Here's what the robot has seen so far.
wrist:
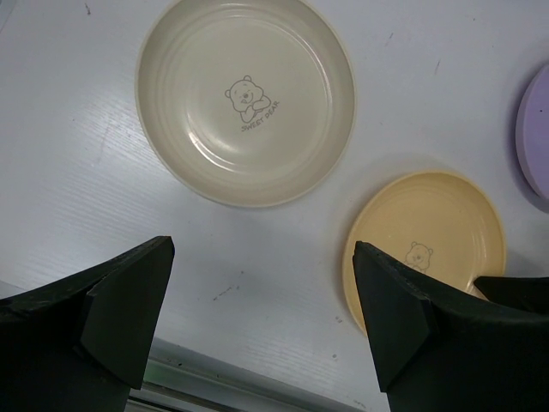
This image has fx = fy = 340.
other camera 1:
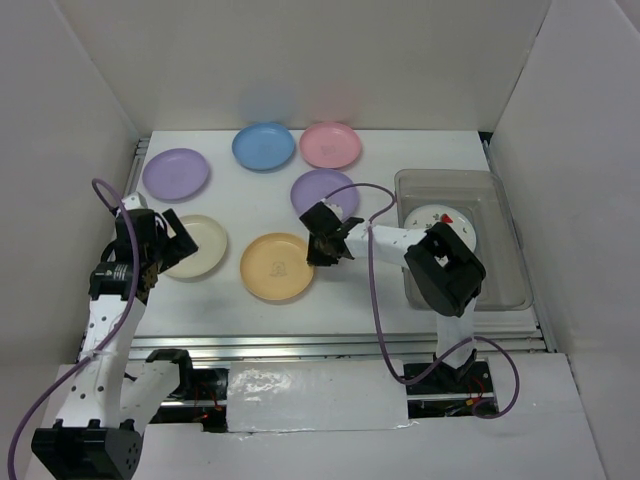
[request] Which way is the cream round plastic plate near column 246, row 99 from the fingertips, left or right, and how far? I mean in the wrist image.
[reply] Approximately 22 millimetres left.
